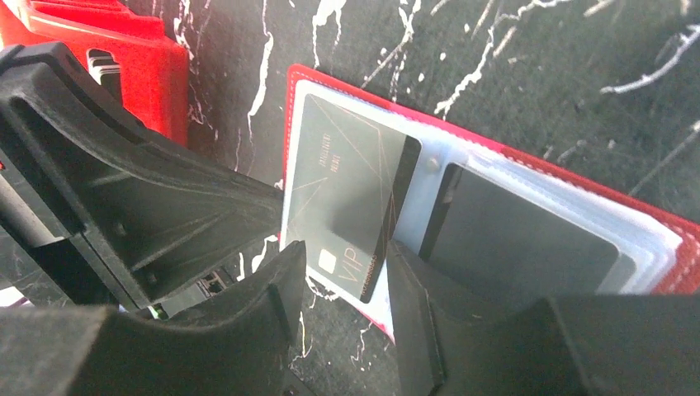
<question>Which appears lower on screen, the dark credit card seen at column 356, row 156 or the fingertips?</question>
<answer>The fingertips are lower in the photo.</answer>
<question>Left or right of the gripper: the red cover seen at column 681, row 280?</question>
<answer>Hmm, right.</answer>
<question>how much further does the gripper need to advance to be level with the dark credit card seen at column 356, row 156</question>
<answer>Approx. 0.026 m.</answer>
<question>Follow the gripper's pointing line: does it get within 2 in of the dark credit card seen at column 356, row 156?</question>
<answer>Yes.</answer>
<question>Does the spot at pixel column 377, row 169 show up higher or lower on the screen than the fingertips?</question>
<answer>The spot at pixel column 377, row 169 is higher in the camera image.</answer>
